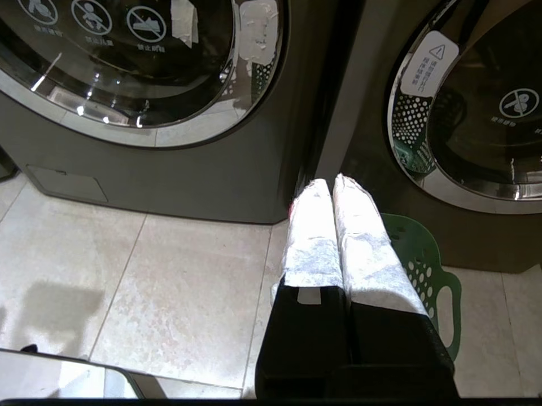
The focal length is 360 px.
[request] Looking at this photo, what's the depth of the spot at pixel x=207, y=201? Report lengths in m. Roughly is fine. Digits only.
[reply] 0.91
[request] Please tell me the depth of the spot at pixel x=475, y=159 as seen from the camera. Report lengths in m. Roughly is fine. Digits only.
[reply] 0.62
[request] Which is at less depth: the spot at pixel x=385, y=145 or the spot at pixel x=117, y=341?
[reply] spot at pixel x=385, y=145
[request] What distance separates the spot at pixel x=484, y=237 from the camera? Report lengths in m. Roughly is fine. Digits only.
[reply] 0.83
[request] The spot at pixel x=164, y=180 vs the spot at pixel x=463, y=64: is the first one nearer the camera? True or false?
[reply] False.
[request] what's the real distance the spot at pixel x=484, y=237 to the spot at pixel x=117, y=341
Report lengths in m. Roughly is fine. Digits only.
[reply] 0.87
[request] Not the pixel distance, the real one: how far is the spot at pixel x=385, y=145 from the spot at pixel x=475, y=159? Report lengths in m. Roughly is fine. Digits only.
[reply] 0.16
